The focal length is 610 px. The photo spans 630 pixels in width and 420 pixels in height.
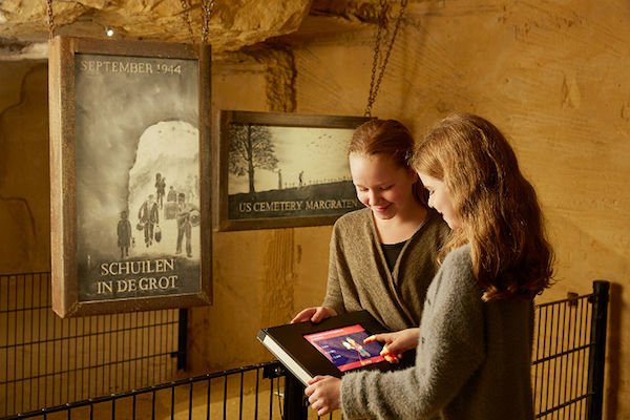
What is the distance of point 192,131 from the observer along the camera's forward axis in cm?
210

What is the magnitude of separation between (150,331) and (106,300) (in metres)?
3.51

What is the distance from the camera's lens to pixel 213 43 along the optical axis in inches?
143

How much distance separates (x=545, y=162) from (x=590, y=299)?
2.18 ft

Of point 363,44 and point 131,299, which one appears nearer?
point 131,299

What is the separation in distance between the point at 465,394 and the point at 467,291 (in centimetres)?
23

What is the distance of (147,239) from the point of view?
6.78 feet

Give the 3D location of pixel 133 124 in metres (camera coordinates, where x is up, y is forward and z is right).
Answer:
(0.29, 2.02, -0.60)

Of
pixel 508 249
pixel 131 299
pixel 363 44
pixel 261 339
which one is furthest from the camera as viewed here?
pixel 363 44

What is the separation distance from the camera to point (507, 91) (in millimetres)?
3002

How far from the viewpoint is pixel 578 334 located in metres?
2.82

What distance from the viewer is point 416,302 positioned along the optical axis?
168 centimetres

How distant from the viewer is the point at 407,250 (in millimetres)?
1686

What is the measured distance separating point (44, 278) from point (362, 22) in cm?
375

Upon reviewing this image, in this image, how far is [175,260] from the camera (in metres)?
2.11

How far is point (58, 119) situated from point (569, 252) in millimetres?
2226

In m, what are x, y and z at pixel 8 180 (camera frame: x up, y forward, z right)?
(0.26, 5.32, -2.69)

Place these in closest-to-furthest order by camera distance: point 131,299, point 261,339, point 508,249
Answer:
point 508,249
point 261,339
point 131,299

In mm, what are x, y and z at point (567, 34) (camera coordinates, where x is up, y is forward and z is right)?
(804, 2770, 1154)

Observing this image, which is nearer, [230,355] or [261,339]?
[261,339]

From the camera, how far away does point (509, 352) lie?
1187 mm

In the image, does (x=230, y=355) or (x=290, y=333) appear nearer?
(x=290, y=333)

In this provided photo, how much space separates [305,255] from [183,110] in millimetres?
2367
